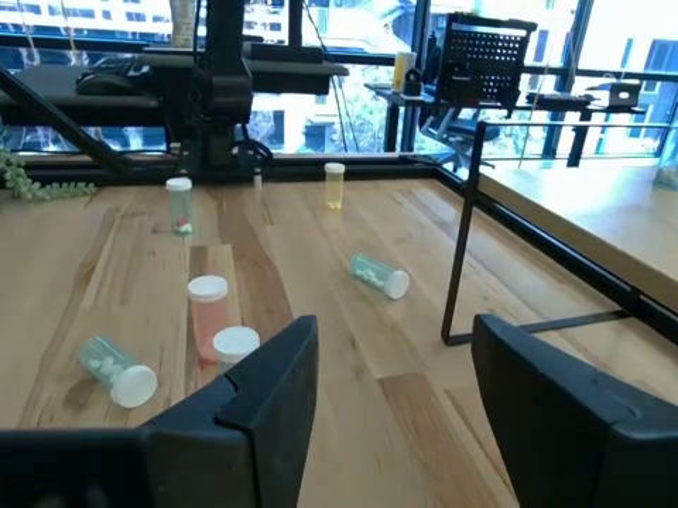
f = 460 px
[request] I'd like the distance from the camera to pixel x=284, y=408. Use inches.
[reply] 2.9 in
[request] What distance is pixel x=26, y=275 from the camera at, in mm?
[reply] 435 mm
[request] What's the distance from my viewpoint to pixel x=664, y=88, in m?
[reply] 4.061 m
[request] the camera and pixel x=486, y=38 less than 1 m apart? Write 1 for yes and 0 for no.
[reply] 0
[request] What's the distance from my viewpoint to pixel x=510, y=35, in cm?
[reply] 225.3 cm
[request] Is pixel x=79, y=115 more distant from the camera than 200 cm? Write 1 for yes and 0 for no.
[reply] 0
